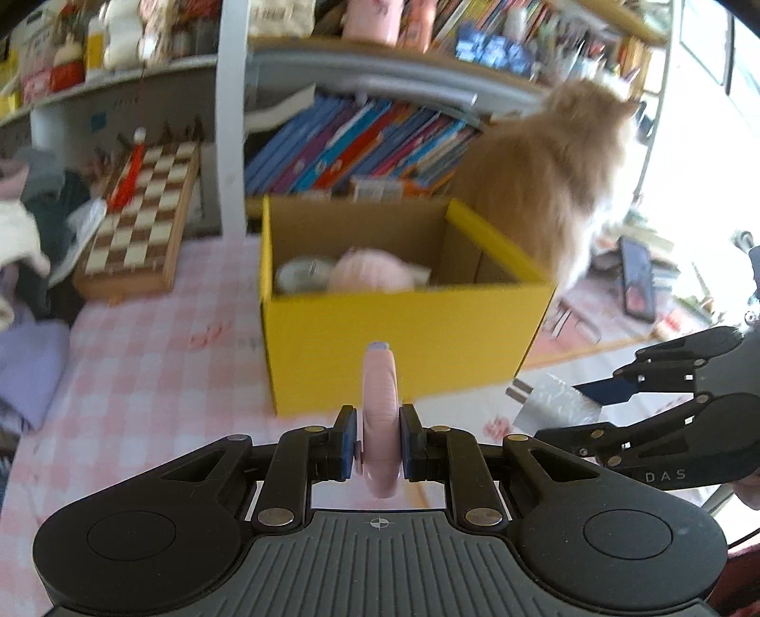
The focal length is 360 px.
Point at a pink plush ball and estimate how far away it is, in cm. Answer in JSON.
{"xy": [368, 268], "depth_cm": 30.1}
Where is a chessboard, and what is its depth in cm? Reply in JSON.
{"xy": [130, 257], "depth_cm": 35.4}
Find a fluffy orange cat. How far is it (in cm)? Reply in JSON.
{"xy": [539, 174], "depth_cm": 39.8}
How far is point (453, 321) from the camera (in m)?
0.261
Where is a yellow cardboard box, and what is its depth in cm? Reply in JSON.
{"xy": [460, 332], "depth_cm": 27.1}
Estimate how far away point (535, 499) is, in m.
0.066
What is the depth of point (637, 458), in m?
0.121
